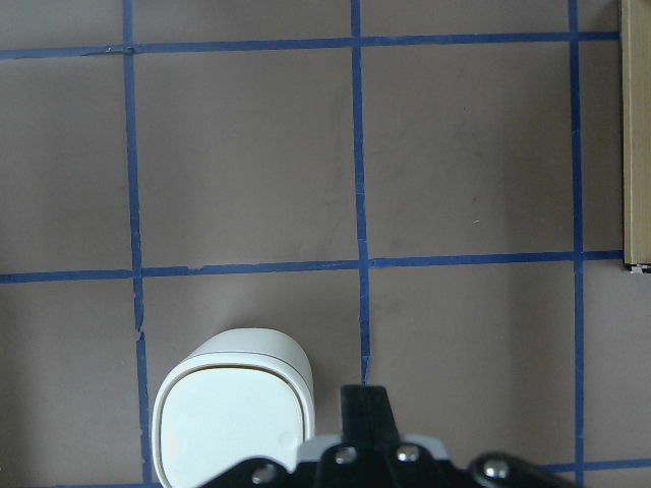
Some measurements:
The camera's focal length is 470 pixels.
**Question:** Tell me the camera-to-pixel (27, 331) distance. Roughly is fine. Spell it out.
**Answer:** five hundred seven millimetres

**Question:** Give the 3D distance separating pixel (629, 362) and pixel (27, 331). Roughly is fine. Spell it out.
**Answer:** six hundred sixty-three millimetres

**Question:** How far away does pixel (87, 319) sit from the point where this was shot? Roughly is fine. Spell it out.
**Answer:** five hundred seven millimetres

